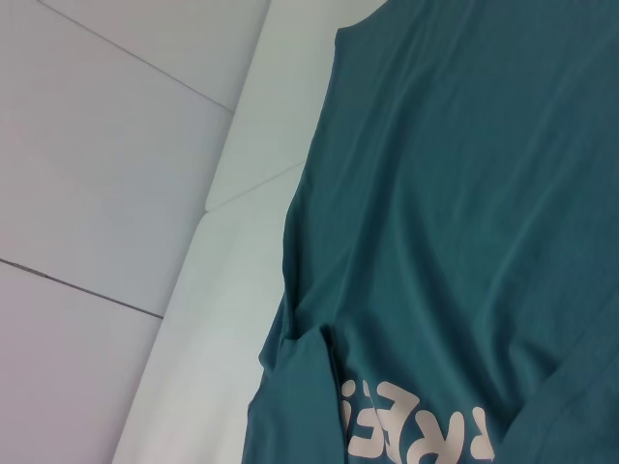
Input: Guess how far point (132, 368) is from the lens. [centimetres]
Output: Approximately 91.7 cm.
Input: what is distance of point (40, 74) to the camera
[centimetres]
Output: Approximately 90.2 cm.
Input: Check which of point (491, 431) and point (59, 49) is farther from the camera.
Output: Point (59, 49).
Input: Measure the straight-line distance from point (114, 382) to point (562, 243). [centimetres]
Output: Approximately 75.2 cm.
